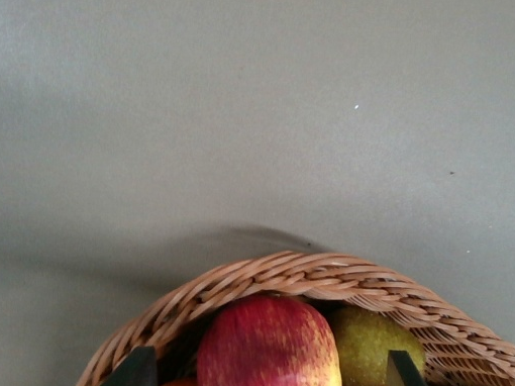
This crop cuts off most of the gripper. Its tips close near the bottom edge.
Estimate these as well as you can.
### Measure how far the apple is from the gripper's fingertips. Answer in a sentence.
The apple is 0.2 inches away.

